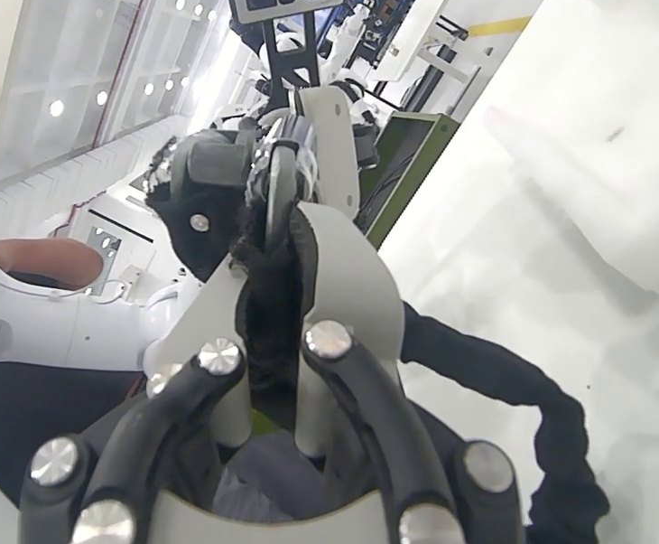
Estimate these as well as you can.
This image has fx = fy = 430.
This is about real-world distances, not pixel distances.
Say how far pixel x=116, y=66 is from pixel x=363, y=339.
About 675.4 centimeters
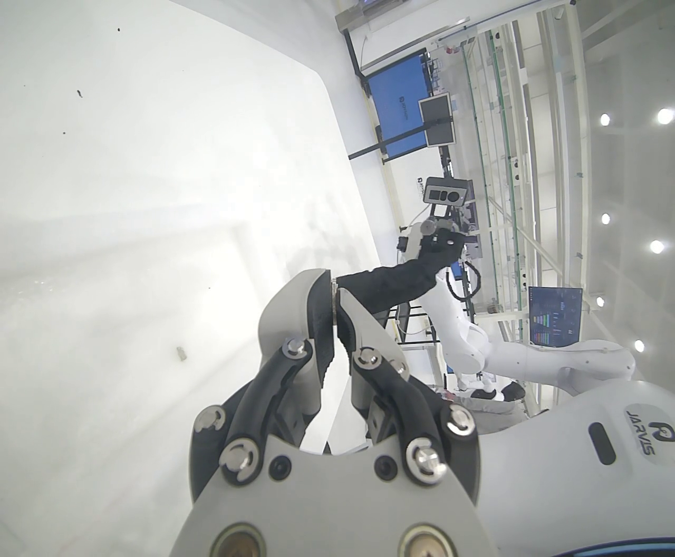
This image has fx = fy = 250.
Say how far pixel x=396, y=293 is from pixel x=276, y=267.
About 16.5 centimeters
